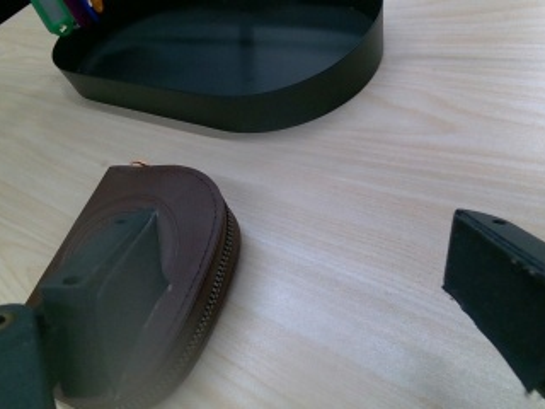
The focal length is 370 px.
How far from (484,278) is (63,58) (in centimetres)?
37.6

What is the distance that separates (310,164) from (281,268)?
64 mm

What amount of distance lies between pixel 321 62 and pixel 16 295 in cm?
23.6

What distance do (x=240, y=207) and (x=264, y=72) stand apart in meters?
0.12

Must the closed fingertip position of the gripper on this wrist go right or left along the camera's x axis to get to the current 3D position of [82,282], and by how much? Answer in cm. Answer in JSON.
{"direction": "left", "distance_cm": 4.2}

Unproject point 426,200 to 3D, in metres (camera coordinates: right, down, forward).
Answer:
(0.073, -0.002, 0.174)

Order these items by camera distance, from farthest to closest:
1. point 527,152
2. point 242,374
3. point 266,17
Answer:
point 266,17
point 527,152
point 242,374

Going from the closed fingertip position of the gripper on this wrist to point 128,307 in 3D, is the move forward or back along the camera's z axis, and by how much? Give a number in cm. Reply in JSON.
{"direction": "back", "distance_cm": 3.3}

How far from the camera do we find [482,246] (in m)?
0.08

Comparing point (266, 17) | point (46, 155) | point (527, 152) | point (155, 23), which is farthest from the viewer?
point (155, 23)

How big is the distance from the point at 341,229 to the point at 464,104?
103 mm

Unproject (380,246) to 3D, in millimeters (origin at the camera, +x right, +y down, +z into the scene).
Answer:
(49, 19, 167)

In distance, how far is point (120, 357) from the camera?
75mm

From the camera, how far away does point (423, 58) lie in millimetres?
235

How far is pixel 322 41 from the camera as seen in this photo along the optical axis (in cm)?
26.9

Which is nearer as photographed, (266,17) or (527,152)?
(527,152)

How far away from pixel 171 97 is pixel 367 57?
0.13 m

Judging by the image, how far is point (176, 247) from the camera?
0.15 meters

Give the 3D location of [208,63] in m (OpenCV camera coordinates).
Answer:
(-0.051, -0.112, 0.294)

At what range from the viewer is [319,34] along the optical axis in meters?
0.28

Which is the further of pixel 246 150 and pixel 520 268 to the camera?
pixel 246 150

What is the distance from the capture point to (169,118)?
26.6 cm

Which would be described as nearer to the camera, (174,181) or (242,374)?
(242,374)

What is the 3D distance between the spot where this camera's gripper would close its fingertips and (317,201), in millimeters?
79

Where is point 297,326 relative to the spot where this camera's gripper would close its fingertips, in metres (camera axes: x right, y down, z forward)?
(0.002, 0.045, 0.043)

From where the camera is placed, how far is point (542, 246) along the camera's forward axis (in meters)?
0.07

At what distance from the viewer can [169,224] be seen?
16.4cm
